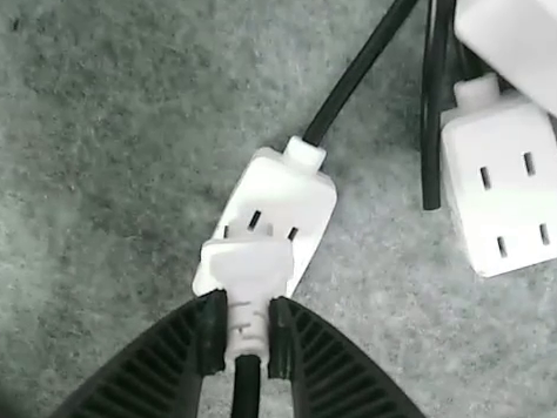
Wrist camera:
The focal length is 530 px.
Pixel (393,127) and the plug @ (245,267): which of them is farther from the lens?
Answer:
Pixel (393,127)
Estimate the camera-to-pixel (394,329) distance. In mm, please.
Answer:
188 millimeters
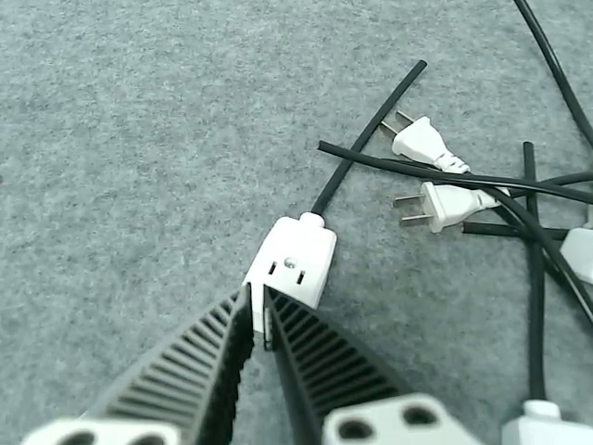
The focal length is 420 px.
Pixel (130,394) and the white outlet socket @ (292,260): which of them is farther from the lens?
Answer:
The white outlet socket @ (292,260)
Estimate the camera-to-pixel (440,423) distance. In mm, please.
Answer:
71 millimeters
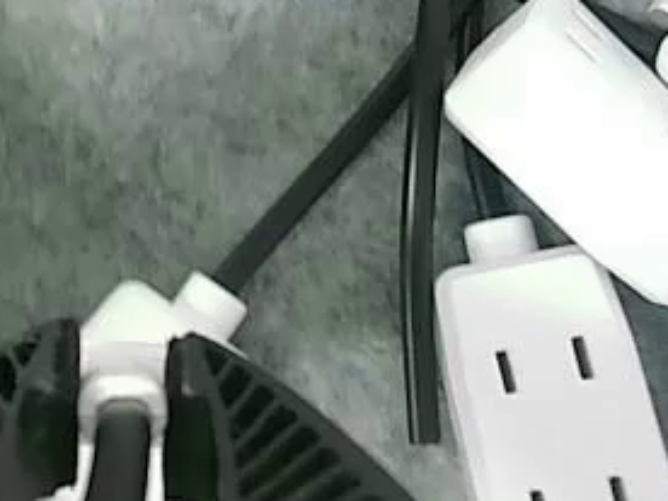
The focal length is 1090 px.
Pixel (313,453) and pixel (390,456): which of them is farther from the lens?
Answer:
Pixel (390,456)
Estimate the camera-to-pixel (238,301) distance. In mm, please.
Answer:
191 millimeters
